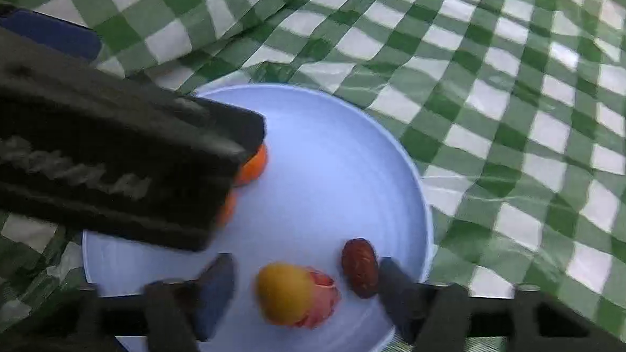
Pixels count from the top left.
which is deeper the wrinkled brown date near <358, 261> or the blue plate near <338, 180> blue plate
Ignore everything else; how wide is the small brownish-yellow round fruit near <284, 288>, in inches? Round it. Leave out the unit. 1
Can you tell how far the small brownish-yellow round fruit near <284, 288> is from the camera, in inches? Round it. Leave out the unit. 7
